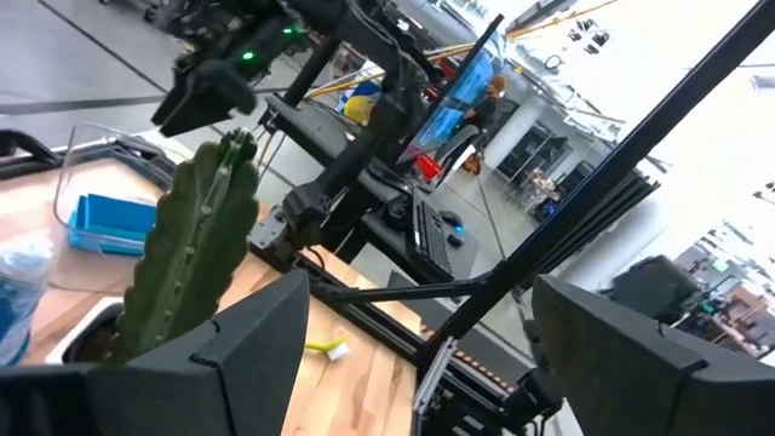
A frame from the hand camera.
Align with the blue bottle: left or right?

left

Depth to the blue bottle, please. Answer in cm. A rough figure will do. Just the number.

32

